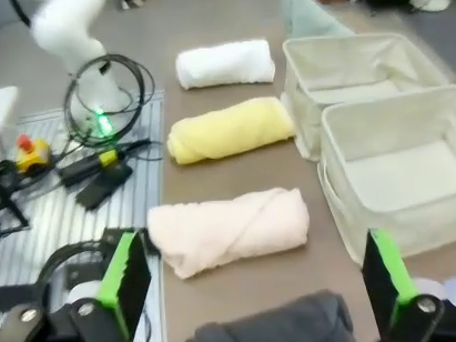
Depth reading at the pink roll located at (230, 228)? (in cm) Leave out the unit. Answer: 54.8
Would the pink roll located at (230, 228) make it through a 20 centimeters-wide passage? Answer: yep
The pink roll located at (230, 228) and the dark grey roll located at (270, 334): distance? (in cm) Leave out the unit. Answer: 16.8
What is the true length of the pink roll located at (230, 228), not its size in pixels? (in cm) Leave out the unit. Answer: 22.6
